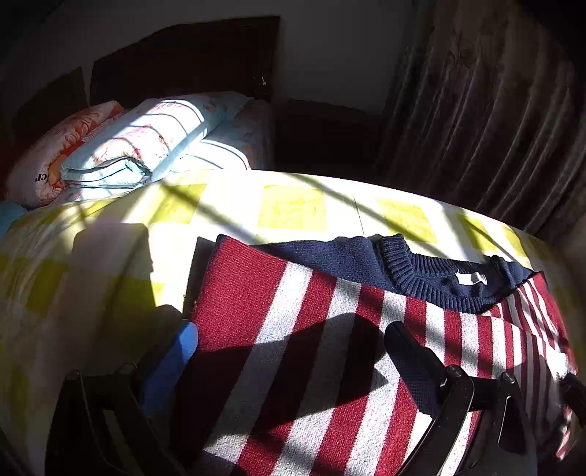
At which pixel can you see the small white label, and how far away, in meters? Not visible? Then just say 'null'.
(471, 279), 0.15 metres
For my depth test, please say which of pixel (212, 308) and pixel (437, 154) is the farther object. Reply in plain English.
Pixel (437, 154) is further away.
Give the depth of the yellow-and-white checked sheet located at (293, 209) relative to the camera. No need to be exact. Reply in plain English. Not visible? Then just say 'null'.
About 0.18 metres from the camera.
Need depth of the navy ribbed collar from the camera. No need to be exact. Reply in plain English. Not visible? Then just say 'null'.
About 0.15 metres.
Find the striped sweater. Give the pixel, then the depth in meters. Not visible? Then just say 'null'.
(322, 352), 0.10 metres
